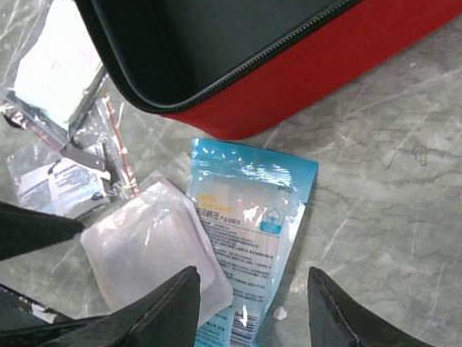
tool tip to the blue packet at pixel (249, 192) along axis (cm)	11.1
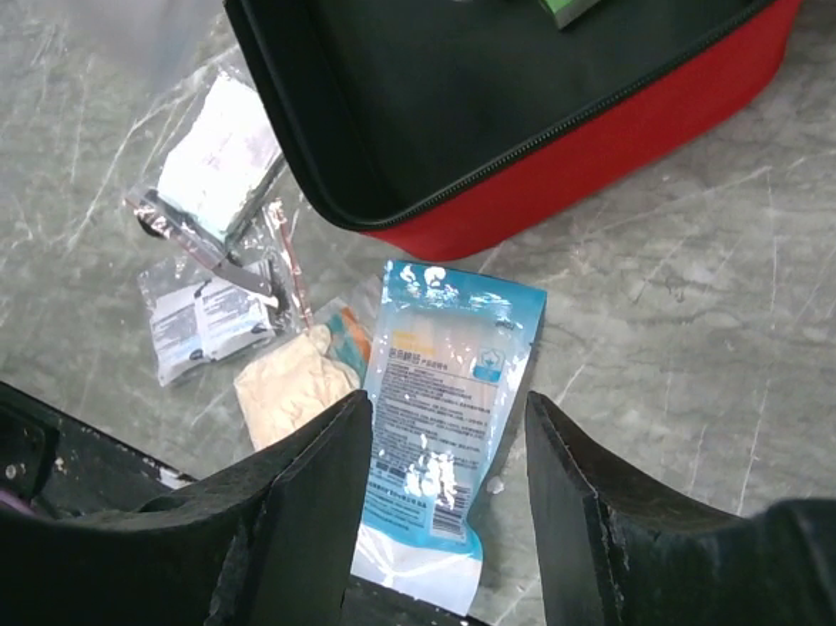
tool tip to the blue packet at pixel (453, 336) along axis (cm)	11.2
